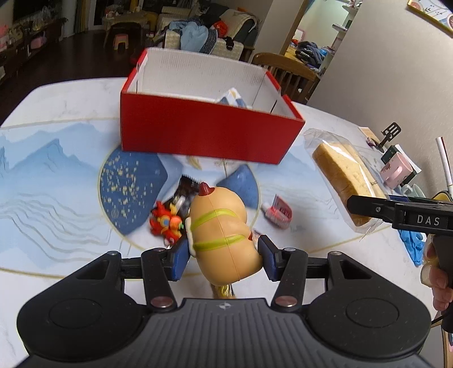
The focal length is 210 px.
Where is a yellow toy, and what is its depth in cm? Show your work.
Position in the image: (222, 236)
Endpoints: (189, 243), (247, 224)
Apparent span = sqrt((247 - 189)^2 + (243 - 224)^2) = 61 px
Real span: about 4.0 cm
Distance from the camera = focal length * real span / apparent span = 210 * 4.0 / 61 = 13.8 cm
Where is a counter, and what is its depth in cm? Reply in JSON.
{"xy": [56, 158], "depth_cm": 25.9}
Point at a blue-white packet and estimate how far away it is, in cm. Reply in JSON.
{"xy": [233, 98], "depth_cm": 36.7}
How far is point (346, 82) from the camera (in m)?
0.890
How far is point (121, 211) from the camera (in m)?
0.249
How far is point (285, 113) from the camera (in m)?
0.360
